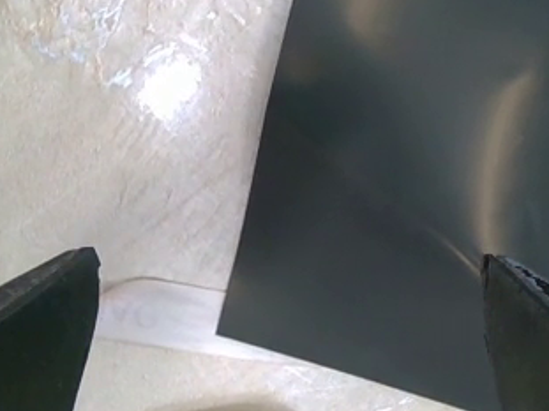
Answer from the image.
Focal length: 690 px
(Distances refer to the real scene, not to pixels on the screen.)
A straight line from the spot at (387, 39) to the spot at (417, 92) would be 0.9 inches long.
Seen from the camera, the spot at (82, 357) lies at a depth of 5.7 inches.
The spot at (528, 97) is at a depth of 9.7 inches.
